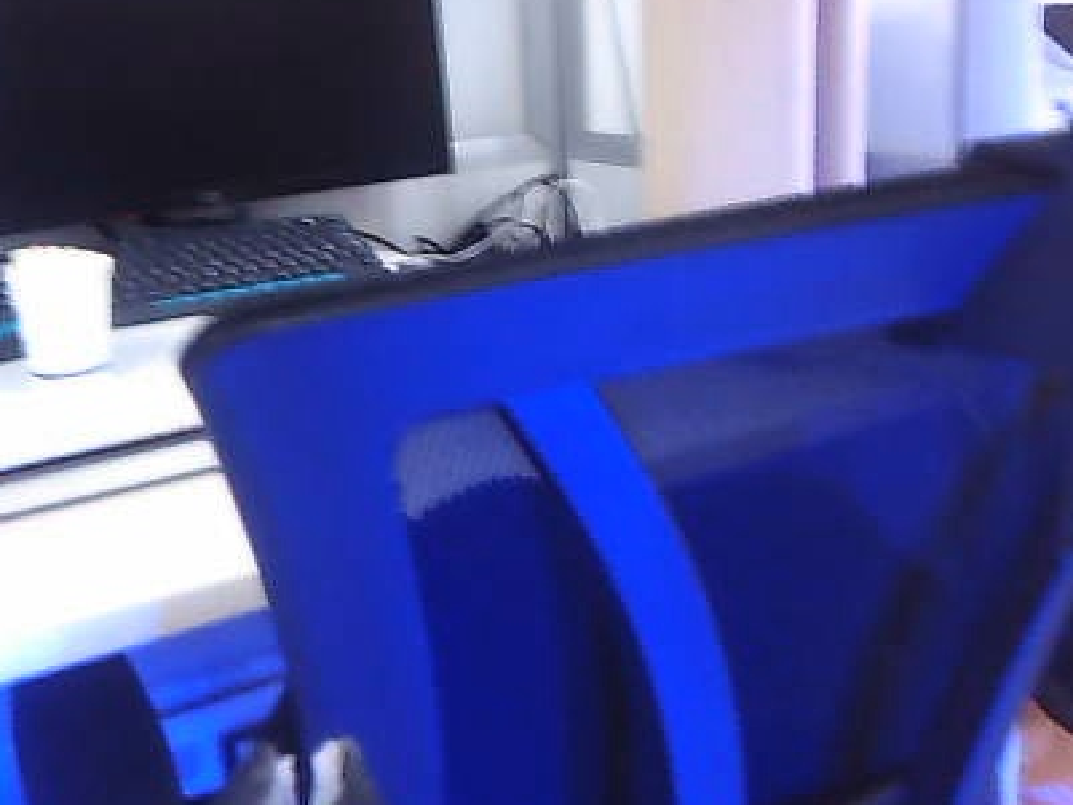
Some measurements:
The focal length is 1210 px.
1. To get the white cup at (60, 306) to the black flat monitor at (145, 38), which way does it have to go in the frame: down or up?
Up.
2. Does the white cup at (60, 306) come in wider than 3.7in?
No.
3. Which way sideways should the black flat monitor at (145, 38) move so that it sits halfway across the photo horizontally?
Right.
4. To get the dark keyboard at (156, 276) to the black flat monitor at (145, 38), which way does it have to go in the frame: down or up?
Up.
5. which direction does the dark keyboard at (156, 276) have to move sideways to be centered in the pic?
Right.
